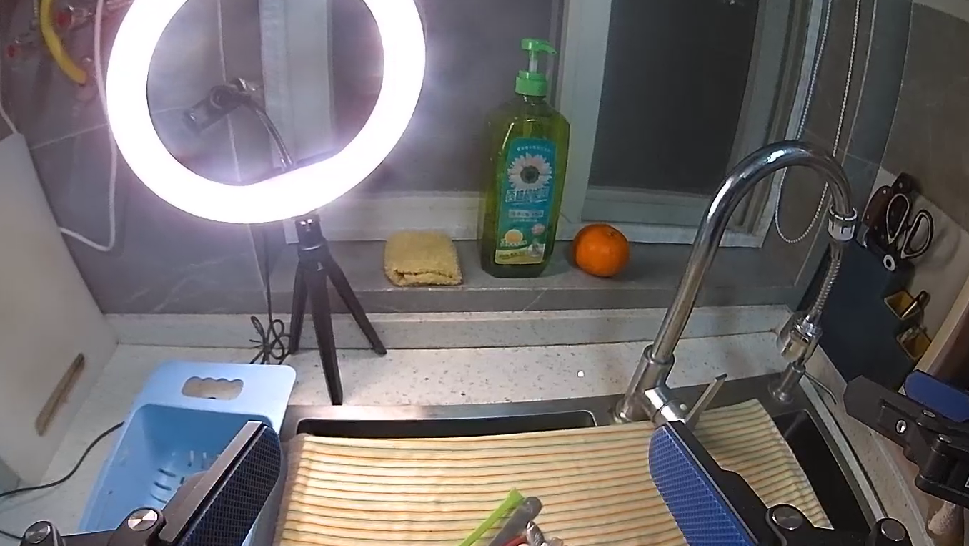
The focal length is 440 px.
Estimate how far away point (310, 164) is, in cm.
36.3
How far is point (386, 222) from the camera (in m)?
0.60
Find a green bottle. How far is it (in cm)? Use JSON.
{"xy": [528, 135], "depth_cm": 44.3}
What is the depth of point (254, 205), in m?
0.35
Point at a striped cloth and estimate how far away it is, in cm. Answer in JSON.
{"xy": [373, 513], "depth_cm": 34.6}
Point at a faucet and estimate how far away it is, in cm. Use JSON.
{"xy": [651, 400], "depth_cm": 43.1}
